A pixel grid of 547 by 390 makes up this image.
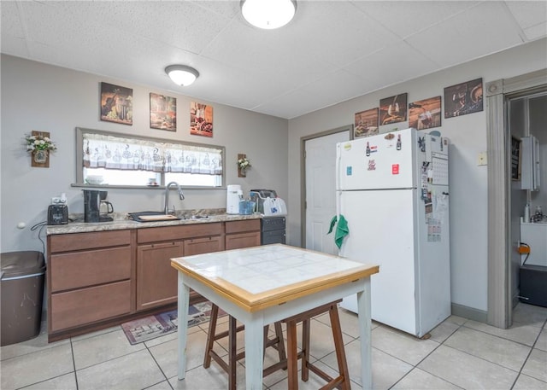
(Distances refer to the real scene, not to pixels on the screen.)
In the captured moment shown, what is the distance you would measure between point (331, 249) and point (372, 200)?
1600 millimetres

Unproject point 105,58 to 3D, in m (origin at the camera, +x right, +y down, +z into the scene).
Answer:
(-1.58, -1.28, 2.54)

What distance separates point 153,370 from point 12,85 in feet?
9.18

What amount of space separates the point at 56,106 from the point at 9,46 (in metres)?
0.55

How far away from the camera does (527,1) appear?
1802 mm

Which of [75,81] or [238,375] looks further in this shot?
[75,81]

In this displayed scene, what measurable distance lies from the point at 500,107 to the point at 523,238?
6.29ft

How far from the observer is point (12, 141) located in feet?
8.12

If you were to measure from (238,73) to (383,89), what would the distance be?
5.69 ft

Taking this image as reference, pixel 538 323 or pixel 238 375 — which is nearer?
pixel 238 375

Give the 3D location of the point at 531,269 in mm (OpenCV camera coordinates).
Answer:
(2796, 807, 2932)

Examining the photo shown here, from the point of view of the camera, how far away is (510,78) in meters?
2.35

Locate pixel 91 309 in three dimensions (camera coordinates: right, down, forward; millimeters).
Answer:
(-1562, 985, 2324)

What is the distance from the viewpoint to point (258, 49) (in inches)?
94.8

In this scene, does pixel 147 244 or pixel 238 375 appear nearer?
pixel 238 375

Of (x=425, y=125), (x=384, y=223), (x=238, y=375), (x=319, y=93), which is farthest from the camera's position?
(x=319, y=93)

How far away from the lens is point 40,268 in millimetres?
2230

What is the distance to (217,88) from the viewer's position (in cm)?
328

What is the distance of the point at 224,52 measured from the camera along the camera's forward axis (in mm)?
2447

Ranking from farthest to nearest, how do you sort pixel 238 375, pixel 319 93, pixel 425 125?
pixel 319 93, pixel 425 125, pixel 238 375

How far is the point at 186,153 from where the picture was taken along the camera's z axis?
353 cm

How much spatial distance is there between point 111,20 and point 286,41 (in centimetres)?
134

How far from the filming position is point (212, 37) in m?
2.22
